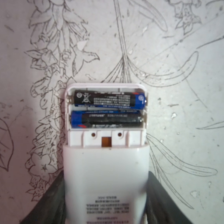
To line the gripper up with the remote at x=105, y=172, it should move 0.001 m right and 0.019 m up.
From where the picture was taken, the remote at x=105, y=172 is about 0.078 m away.
